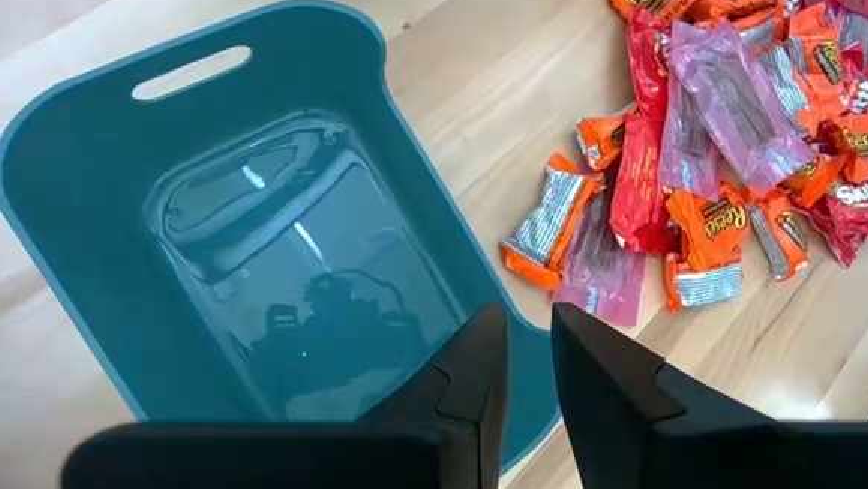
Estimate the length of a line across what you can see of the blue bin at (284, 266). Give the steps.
Real span ≈ 14.4 cm
Opposite edges: (108, 374), (443, 187)
Span in the image = sqrt((443 - 108)^2 + (374 - 187)^2) = 384 px
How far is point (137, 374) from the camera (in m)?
0.171
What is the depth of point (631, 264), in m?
0.305
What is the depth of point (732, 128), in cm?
31.3
